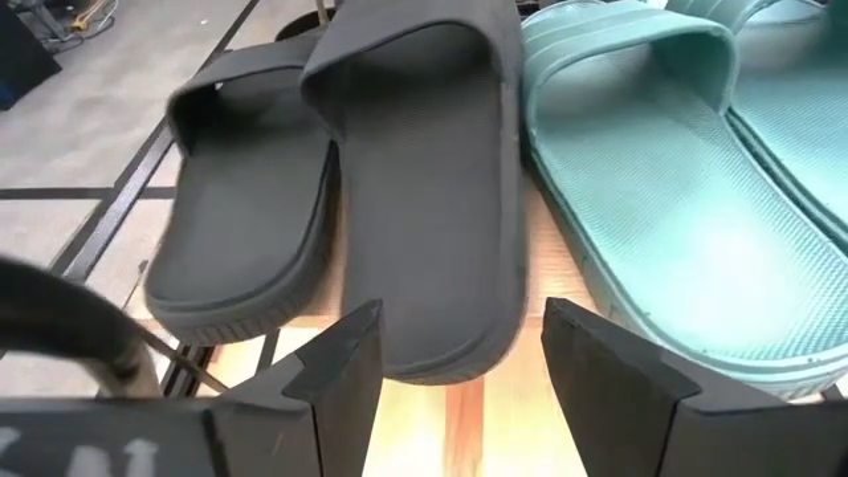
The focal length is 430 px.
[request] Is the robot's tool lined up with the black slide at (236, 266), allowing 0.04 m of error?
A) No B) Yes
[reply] A) No
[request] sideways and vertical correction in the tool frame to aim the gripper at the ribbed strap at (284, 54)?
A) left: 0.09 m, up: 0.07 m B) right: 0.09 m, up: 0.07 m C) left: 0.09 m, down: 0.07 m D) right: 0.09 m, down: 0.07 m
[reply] A) left: 0.09 m, up: 0.07 m
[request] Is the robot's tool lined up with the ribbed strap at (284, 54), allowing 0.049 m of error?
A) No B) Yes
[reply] A) No
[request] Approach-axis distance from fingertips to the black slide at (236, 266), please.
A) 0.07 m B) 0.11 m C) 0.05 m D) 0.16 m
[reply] A) 0.07 m
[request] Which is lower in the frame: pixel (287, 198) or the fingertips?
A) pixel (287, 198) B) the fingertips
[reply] B) the fingertips
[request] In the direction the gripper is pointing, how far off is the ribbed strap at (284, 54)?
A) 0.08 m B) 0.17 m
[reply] B) 0.17 m
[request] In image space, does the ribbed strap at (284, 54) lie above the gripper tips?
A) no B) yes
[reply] B) yes
